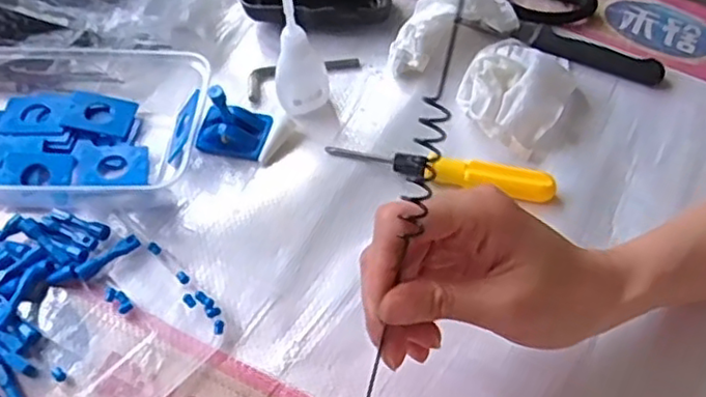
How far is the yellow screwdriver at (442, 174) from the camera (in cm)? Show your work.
Opposite edges: (325, 148), (556, 191)
Physical size parallel to the image plane ≈ 14.7 cm
Size in pixels = √((556 − 325)² + (191 − 148)²) = 235 px
Focal length ≈ 680 px
Depth = focal length × physical size / size in pixels = 680 × 14.7 / 235 = 42.5 cm
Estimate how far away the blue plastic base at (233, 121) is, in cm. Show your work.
Opposite edges: (204, 117), (269, 133)
Physical size parallel to the image plane ≈ 4.2 cm
Size in pixels = √((269 − 204)² + (133 − 117)²) = 67 px
Depth = focal length × physical size / size in pixels = 680 × 4.2 / 67 = 42.6 cm
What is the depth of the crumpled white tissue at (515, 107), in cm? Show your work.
Opposite edges: (541, 52), (488, 137)
Physical size parallel to the image plane ≈ 6.7 cm
Size in pixels = √((541 − 488)² + (137 − 52)²) = 100 px
Depth = focal length × physical size / size in pixels = 680 × 6.7 / 100 = 45.6 cm
